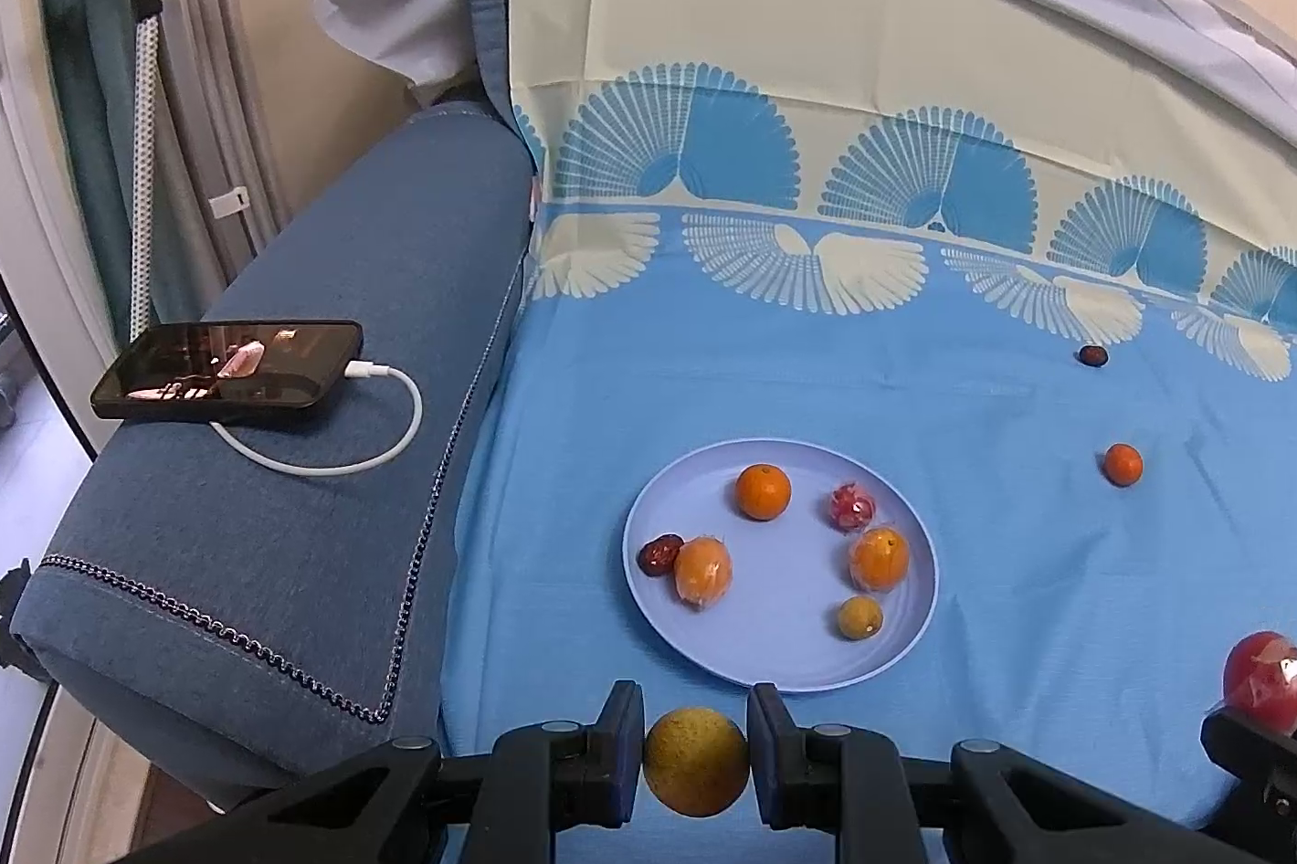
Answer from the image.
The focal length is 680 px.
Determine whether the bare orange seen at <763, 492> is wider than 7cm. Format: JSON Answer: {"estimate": false}
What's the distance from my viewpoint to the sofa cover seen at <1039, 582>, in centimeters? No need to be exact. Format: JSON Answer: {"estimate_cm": 44}
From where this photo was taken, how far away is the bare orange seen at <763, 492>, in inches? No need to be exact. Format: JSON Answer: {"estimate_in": 18}
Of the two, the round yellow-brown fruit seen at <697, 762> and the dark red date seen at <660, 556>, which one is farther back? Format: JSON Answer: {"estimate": "dark red date"}
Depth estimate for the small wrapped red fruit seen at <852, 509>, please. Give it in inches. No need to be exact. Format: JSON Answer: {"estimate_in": 17}
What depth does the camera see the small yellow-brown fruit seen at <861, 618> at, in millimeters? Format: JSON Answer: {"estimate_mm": 393}
